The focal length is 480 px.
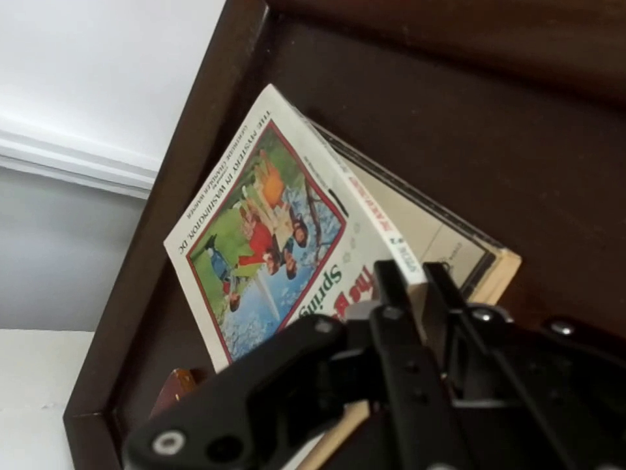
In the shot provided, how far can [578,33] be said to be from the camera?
173 mm

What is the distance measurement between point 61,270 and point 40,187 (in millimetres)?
309

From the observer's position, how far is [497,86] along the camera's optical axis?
0.209 meters

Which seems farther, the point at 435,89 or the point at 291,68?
the point at 291,68

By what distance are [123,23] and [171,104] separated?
241mm

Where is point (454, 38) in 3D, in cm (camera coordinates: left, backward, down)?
(-6.6, -22.1, -9.1)

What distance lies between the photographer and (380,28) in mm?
261

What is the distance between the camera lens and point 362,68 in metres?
0.273

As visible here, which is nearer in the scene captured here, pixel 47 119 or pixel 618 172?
pixel 618 172

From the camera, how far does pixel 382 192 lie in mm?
236

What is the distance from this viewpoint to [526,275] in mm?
186

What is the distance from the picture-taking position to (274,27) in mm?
347

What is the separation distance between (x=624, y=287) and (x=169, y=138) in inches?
55.10

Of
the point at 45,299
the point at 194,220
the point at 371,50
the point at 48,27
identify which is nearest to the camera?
the point at 371,50

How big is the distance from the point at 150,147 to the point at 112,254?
1.343 ft

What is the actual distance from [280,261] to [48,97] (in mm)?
1173

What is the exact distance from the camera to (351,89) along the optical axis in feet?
0.906

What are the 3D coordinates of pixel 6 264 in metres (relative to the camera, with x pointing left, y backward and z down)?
(0.877, -1.388, 0.085)

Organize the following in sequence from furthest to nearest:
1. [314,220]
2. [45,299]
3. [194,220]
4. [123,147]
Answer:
[45,299], [123,147], [194,220], [314,220]

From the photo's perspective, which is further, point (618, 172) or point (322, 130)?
point (322, 130)

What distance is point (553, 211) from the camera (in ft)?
0.599

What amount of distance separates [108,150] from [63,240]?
33.3 cm

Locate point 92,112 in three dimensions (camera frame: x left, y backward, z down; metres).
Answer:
(0.568, -1.248, -0.316)
